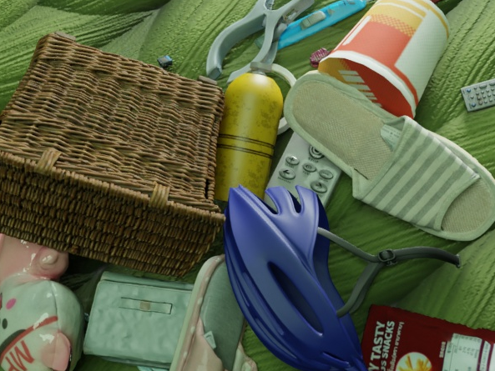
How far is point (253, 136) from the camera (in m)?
0.85
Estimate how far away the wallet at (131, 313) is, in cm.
85.2
